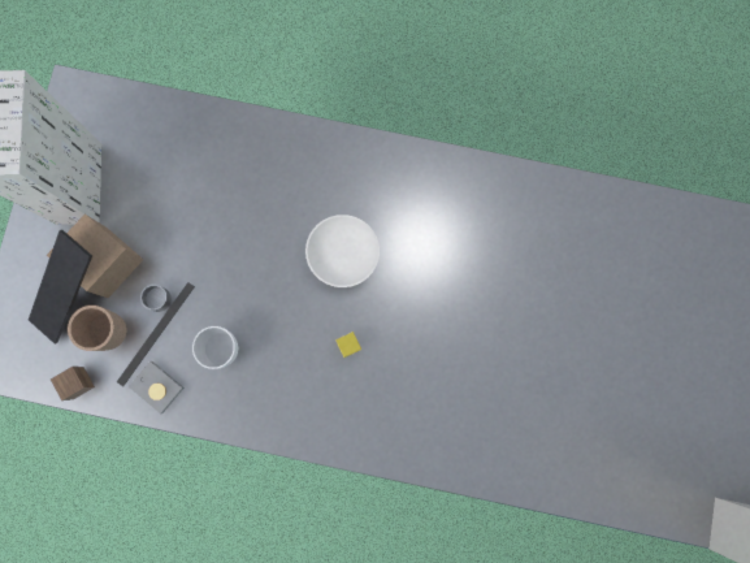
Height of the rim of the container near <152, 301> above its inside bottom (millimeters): 19 millimetres
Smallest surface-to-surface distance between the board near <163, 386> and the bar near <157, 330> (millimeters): 10 millimetres
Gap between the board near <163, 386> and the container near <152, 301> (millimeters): 78 millimetres
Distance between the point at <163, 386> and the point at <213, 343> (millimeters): 99 millimetres
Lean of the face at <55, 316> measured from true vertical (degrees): 54 deg
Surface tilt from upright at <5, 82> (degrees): 90 deg
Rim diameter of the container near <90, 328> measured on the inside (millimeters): 59 millimetres
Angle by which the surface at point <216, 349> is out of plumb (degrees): 90 deg
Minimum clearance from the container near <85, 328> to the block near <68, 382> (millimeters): 32 millimetres
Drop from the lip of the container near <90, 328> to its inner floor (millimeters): 55 millimetres
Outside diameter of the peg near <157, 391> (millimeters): 25 millimetres
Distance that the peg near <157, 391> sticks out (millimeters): 7 millimetres
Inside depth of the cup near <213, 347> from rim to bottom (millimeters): 50 millimetres
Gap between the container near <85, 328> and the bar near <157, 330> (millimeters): 30 millimetres
